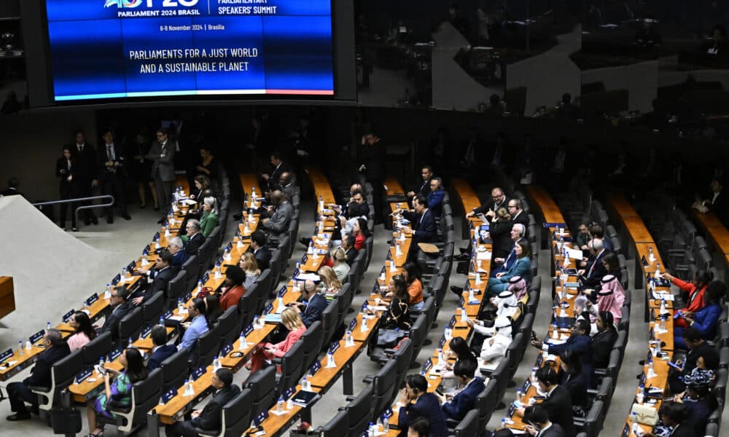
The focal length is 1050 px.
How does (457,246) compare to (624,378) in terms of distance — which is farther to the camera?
(457,246)

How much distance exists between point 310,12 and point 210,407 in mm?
8897

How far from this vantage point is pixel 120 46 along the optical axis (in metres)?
17.5

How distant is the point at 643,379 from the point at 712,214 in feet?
16.0

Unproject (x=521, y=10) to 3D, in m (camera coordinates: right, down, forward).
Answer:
(2.36, -3.12, 15.72)

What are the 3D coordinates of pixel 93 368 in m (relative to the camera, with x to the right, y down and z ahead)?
(-2.91, 1.61, 11.25)

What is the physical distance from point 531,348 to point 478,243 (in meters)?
2.09

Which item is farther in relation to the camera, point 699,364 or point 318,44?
point 318,44

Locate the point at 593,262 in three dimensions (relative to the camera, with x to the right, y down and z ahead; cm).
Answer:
(280, 54, 1284)

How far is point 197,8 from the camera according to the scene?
17.2m

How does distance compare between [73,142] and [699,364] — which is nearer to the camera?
[699,364]

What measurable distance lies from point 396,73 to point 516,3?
7.99 ft

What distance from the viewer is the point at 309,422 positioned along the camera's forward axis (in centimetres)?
1045

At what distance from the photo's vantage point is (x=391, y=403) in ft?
36.3

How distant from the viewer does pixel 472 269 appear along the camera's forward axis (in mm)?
13547

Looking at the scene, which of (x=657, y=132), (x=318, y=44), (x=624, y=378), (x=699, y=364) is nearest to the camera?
(x=699, y=364)

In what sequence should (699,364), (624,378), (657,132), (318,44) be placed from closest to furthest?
1. (699,364)
2. (624,378)
3. (657,132)
4. (318,44)

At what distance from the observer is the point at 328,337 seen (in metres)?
12.2

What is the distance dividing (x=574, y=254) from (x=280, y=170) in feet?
19.5

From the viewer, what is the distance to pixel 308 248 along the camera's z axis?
1477cm

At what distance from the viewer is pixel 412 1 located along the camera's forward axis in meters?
16.9

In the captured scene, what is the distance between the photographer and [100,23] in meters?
17.3

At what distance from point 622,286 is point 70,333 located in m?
6.49
